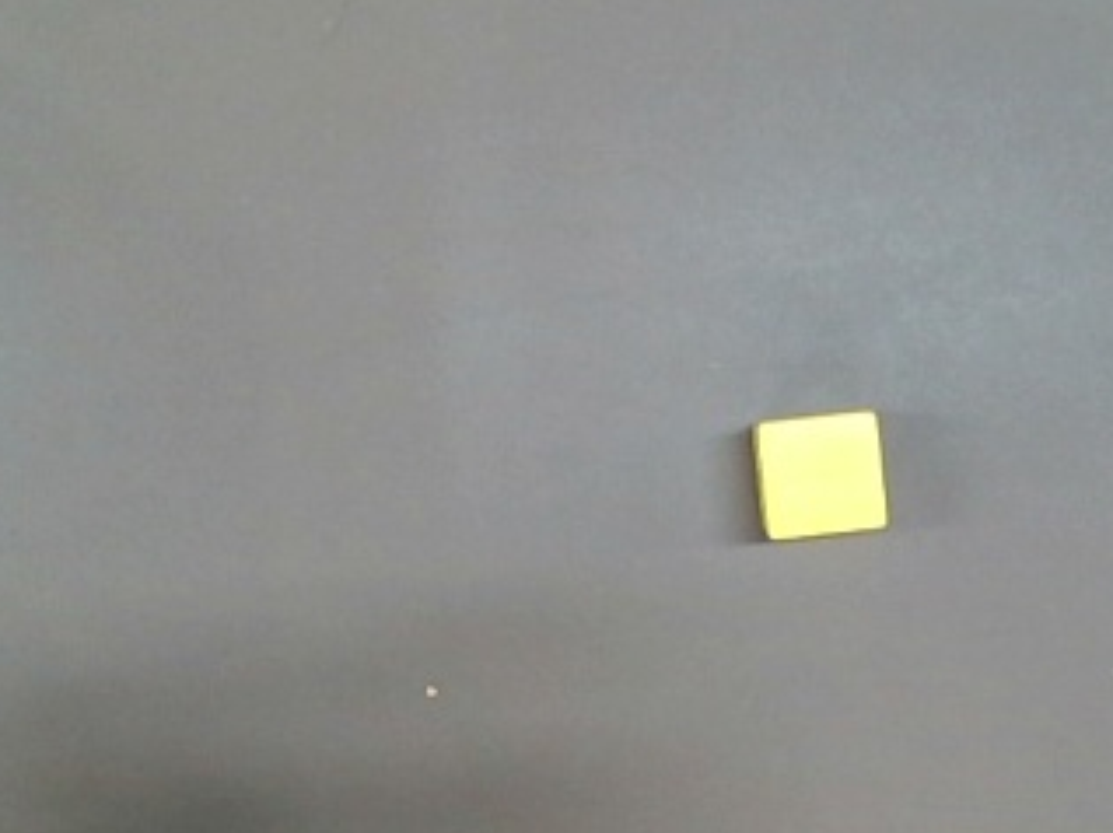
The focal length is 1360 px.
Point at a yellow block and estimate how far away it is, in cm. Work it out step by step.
Location: (824, 484)
Opposite edges: (761, 482), (880, 468)
Apparent span = sqrt((880 - 761)^2 + (482 - 468)^2) = 120 px
True span ≈ 5.0 cm
Distance = focal length * true span / apparent span = 1360 * 5.0 / 120 = 56.7 cm
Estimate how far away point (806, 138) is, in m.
0.593
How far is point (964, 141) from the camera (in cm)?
59.1
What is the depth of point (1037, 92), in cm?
58.8
